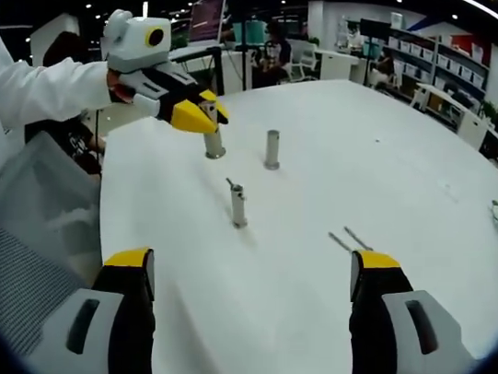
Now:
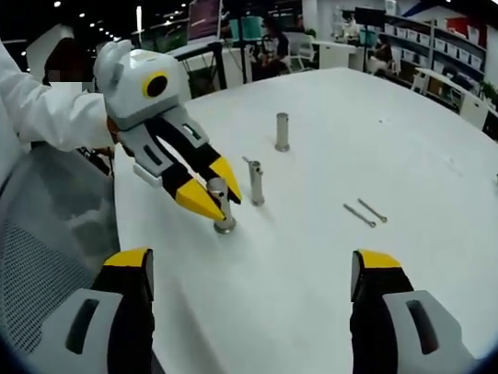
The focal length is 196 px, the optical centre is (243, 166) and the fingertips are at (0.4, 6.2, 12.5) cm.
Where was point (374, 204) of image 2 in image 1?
[360, 234]
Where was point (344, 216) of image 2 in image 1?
[329, 244]
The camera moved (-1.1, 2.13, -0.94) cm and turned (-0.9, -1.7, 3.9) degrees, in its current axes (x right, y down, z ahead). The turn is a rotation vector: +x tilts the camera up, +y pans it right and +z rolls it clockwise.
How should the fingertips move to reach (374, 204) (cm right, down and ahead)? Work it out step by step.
In image 1: (360, 234)
Lens distortion: too large to triangulate
Estimated depth: about 21.8 cm
Right of the camera: about 17.7 cm
Down from the camera: about 5.2 cm
Offset = (right, down, depth) - fingertips = (17.7, 5.2, 21.8) - (0.4, 6.2, 12.5) = (17.3, -1.0, 9.3) cm
Would the fingertips close on that exact spot? no
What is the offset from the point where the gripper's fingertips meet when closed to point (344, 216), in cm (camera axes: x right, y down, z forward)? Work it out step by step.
In image 1: (329, 244)
Lens distortion: too large to triangulate
Estimated depth: about 21.4 cm
Right of the camera: about 12.6 cm
Down from the camera: about 6.2 cm
Offset = (right, down, depth) - fingertips = (12.6, 6.2, 21.4) - (0.4, 6.2, 12.5) = (12.2, 0.0, 8.9) cm
Would the fingertips close on that exact spot? no
